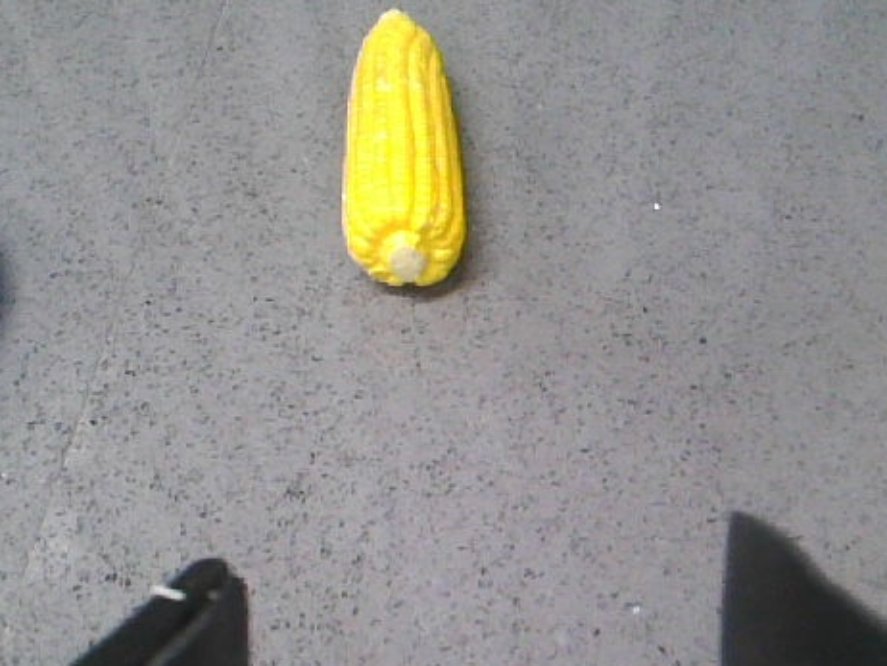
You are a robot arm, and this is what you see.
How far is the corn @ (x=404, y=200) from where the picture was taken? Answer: 14.4 in.
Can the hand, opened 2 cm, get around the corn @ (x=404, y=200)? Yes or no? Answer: no
